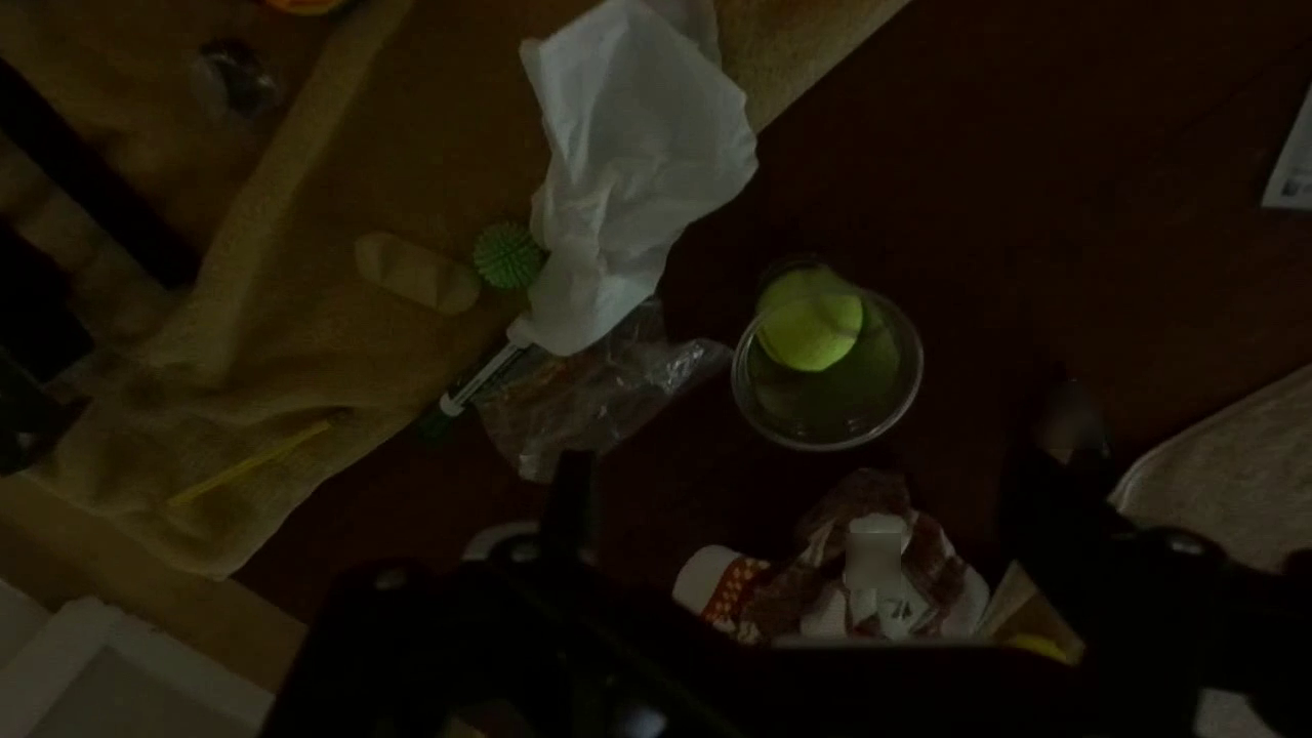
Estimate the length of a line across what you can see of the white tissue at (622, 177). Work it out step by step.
Real size: about 10.6 cm
Edges: (547, 175), (748, 181)
Size in the image = sqrt((748 - 547)^2 + (181 - 175)^2) = 201 px
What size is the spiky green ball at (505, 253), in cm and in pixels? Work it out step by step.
Real size: about 3.9 cm
Edges: (483, 231), (532, 280)
Size in the image = sqrt((532 - 483)^2 + (280 - 231)^2) = 69 px
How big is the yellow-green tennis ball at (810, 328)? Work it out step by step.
Real size: about 5.8 cm
Edges: (810, 268), (810, 371)
Size in the image = 371 - 268 = 103 px
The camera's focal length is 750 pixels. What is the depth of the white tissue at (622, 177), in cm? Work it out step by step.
Distance = focal length * real size / size in the image = 750 * 10.6 / 201 = 39.6 cm
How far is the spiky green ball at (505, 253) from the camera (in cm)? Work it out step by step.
Distance = focal length * real size / size in the image = 750 * 3.9 / 69 = 42.4 cm
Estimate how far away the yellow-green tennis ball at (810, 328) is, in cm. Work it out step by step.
Distance = focal length * real size / size in the image = 750 * 5.8 / 103 = 42.2 cm
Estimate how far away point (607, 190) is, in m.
0.39
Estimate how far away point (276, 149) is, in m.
0.39
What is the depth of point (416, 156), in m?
0.41
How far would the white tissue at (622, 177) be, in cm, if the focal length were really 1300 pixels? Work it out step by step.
Distance = focal length * real size / size in the image = 1300 * 10.6 / 201 = 68.6 cm
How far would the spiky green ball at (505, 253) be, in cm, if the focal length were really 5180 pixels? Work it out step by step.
Distance = focal length * real size / size in the image = 5180 * 3.9 / 69 = 292.8 cm
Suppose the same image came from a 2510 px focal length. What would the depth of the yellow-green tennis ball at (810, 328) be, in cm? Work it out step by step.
Distance = focal length * real size / size in the image = 2510 * 5.8 / 103 = 141.3 cm
